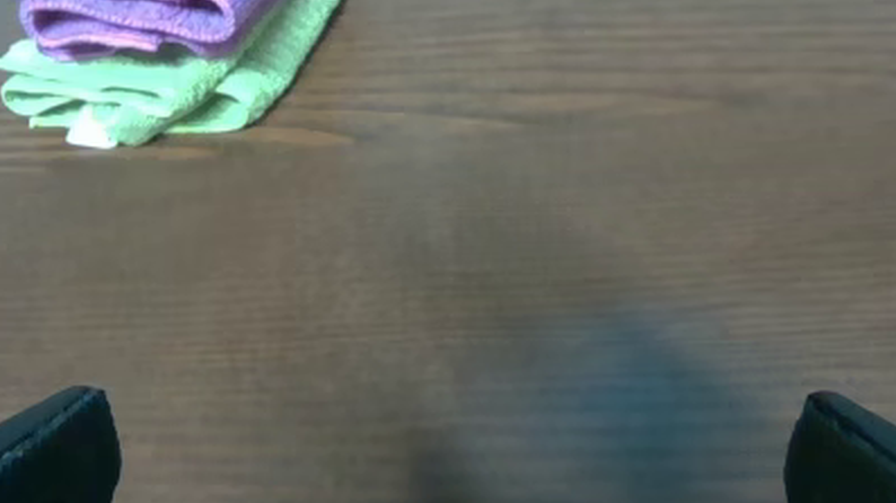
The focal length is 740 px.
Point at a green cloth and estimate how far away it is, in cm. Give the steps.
Location: (127, 98)
Edge pixels: (24, 117), (324, 25)
Size in the image = sqrt((324 - 24)**2 + (117 - 25)**2) = 314 px
Real size ~ 14.6 cm
Depth = focal length * real size / size in the image = 740 * 14.6 / 314 = 34.4 cm
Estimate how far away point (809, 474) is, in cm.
9.0
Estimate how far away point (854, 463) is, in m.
0.080
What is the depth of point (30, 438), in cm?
7.8
